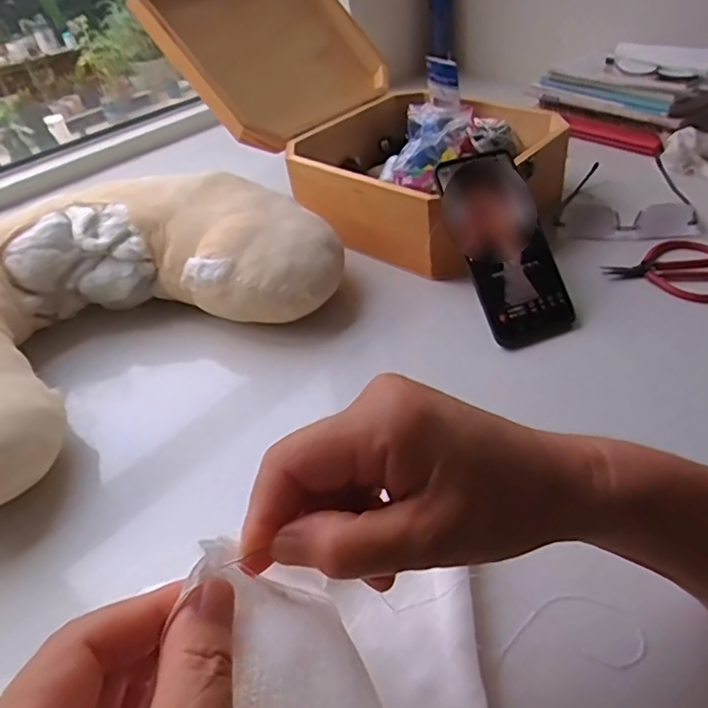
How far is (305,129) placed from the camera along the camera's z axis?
0.645 m

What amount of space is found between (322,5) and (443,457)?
732 millimetres

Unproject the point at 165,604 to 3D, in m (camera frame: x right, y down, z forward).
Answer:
(-0.057, 0.076, 0.181)

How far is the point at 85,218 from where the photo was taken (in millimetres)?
538

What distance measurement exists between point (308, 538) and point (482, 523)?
0.198 ft

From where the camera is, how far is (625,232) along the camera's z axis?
58.2 centimetres

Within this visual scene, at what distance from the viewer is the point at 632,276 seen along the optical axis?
20.65 inches

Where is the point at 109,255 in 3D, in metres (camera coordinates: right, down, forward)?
(-0.213, -0.087, 0.531)

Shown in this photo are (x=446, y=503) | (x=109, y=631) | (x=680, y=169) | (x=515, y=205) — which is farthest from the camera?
(x=680, y=169)

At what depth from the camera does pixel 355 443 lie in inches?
7.65

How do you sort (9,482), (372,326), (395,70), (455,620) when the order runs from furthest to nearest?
(395,70)
(372,326)
(9,482)
(455,620)

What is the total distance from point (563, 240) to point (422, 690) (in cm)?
46.9

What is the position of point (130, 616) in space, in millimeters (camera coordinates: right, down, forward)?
(-64, 76, 174)

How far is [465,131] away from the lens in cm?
66.1

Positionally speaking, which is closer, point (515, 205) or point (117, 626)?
point (117, 626)

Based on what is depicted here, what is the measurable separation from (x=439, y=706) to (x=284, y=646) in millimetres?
128

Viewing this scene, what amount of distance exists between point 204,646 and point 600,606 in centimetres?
22.7

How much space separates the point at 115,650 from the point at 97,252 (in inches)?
17.20

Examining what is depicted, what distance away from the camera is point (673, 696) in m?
0.269

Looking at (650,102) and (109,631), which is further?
(650,102)

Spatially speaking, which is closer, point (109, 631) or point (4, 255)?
point (109, 631)

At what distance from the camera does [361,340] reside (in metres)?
0.538

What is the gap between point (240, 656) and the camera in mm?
186
